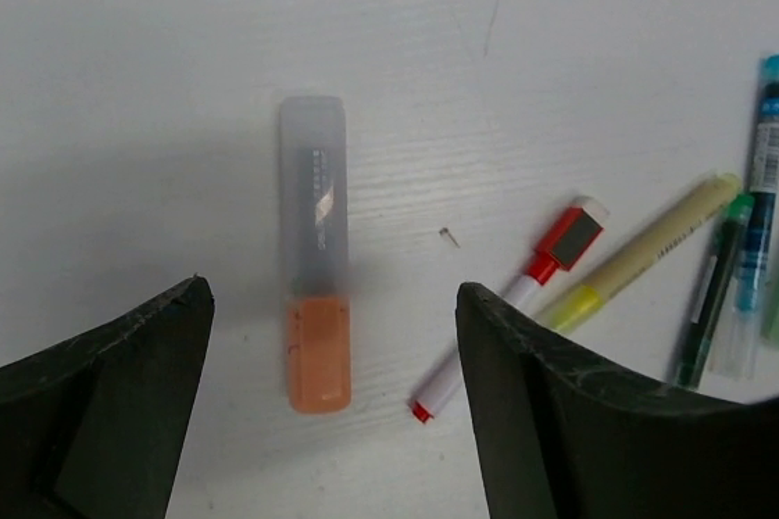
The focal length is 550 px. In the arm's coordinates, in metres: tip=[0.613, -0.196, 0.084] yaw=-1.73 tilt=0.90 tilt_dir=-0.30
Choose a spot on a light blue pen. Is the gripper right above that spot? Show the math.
Light blue pen: at (739, 360)
Going straight down, the gripper lands at: (311, 277)
Error right in the image ≈ 0.187 m
Error up in the image ≈ -0.039 m
Image right, in the arm's axes = (cos(yaw), sin(yaw)) = (cos(-1.73), sin(-1.73)) = (-0.159, -0.987)
Image up, in the arm's axes = (-sin(yaw), cos(yaw)) = (0.987, -0.159)
Move = error right · image right + error up · image up = 0.187 · (-0.159, -0.987) + (-0.039) · (0.987, -0.159) = (-0.068, -0.178) m
New position = tip + move = (0.613, -0.196) + (-0.068, -0.178) = (0.545, -0.374) m
Length of the move = √((-0.068)² + (-0.178)²) = 0.191 m
Lined up (within 0.02 m)? 0.191 ≥ 0.02, so no
